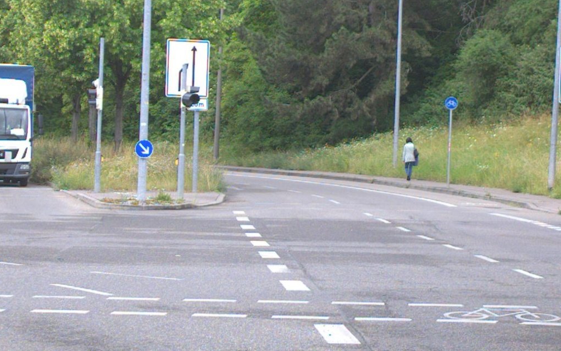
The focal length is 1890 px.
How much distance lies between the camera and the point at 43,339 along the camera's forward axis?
14074 millimetres

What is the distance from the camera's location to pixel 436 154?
75.8m

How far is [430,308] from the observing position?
17751mm

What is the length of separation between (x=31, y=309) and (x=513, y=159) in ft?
173

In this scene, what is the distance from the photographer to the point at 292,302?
58.7 feet

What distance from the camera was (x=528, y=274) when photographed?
75.2 ft

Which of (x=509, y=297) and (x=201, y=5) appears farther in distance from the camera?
(x=201, y=5)

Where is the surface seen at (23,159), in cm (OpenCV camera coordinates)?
(-782, -49, 5742)

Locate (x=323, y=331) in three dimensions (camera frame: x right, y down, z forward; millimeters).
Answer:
(339, 1225, 15046)

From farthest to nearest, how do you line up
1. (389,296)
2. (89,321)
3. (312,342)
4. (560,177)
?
(560,177) → (389,296) → (89,321) → (312,342)

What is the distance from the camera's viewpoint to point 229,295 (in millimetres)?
18590

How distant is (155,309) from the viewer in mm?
16783

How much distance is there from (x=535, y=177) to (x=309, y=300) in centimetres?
4398

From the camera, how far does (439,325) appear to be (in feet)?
51.9

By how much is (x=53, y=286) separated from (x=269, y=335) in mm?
5371

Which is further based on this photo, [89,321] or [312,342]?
[89,321]

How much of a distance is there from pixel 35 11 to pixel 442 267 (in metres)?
47.1

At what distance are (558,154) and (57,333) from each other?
185 feet

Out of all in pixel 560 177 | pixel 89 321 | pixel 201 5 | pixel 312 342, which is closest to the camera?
pixel 312 342

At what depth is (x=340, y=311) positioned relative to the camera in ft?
55.5

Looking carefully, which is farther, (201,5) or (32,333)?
(201,5)

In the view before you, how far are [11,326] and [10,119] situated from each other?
44.6 metres

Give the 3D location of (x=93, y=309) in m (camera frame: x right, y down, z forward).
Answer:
(-1.66, 1.17, 16.69)
